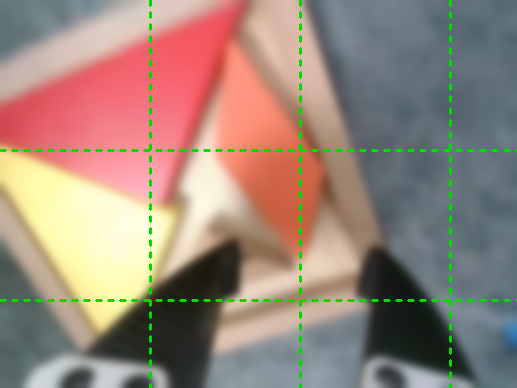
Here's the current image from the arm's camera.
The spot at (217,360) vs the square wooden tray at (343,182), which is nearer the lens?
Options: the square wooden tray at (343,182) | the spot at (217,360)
the square wooden tray at (343,182)

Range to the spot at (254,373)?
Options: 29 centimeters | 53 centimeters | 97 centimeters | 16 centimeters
16 centimeters

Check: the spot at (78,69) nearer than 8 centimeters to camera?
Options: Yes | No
No

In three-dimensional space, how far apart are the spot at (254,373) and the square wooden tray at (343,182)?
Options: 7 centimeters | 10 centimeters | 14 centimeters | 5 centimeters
10 centimeters

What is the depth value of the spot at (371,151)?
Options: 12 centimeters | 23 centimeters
12 centimeters

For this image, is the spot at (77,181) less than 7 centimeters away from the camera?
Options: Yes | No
No

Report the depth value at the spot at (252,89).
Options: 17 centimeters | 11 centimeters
11 centimeters

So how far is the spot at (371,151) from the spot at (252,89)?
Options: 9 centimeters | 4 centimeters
4 centimeters

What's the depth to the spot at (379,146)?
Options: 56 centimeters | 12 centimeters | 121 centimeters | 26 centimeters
12 centimeters

